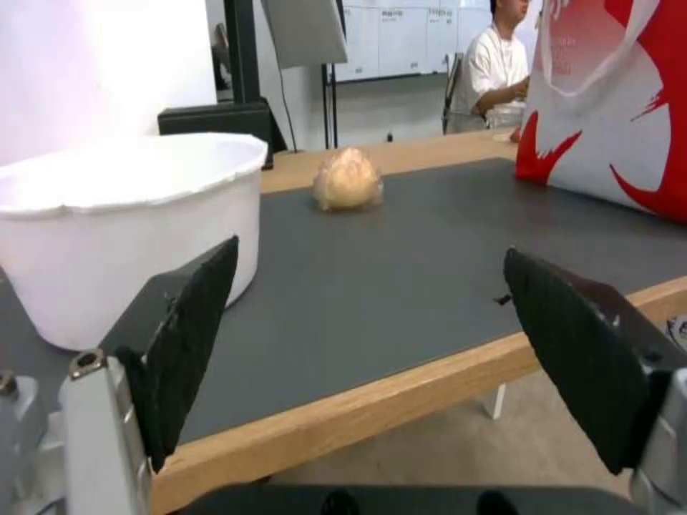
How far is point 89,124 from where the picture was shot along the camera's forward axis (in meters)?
0.694

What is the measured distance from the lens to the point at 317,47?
6.044 ft

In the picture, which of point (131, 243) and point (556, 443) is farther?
point (556, 443)

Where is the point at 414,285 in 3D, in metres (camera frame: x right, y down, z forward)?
(0.071, 0.020, 0.343)

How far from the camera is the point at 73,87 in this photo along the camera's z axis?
67.0 cm

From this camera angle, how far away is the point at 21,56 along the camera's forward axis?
24.93 inches

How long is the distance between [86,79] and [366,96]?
2684mm

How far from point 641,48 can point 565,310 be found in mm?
408

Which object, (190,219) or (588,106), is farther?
(588,106)

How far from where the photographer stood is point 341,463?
3.692 feet

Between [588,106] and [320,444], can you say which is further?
[588,106]

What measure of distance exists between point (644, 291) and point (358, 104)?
2990 millimetres

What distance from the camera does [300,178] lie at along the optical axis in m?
0.652

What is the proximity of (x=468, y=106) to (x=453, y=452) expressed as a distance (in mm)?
1689

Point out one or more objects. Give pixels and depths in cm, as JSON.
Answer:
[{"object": "ball", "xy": [348, 178], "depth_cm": 46.8}, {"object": "bowl", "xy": [129, 222], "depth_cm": 23.0}]

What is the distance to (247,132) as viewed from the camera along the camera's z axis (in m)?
0.681

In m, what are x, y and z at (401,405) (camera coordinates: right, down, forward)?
(0.041, 0.078, 0.247)

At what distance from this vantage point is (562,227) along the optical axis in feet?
1.426
